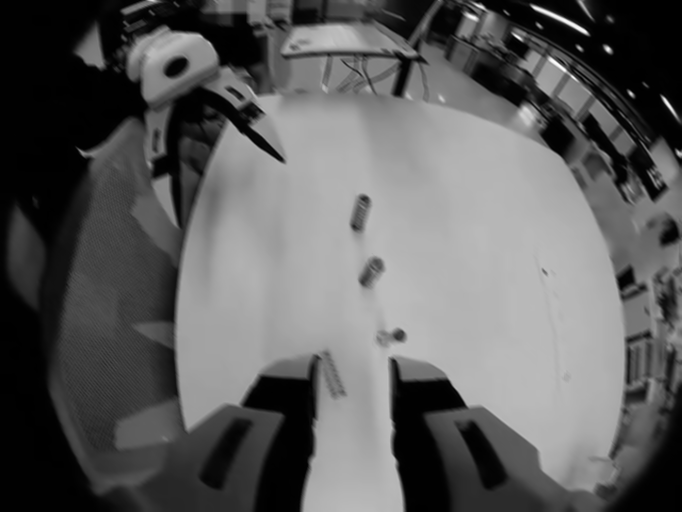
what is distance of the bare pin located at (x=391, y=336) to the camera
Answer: about 185 millimetres
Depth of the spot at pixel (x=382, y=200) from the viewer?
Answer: about 309 millimetres
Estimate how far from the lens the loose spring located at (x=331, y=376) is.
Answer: about 212 millimetres
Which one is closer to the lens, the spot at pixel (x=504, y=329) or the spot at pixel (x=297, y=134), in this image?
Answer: the spot at pixel (x=504, y=329)
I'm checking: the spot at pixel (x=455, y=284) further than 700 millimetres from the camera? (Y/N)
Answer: N
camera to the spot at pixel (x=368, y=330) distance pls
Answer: about 237 millimetres
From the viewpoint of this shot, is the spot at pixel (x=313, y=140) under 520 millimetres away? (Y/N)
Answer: Y
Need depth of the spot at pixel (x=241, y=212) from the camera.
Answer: about 277 millimetres
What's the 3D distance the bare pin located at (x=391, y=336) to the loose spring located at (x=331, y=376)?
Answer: about 82 millimetres
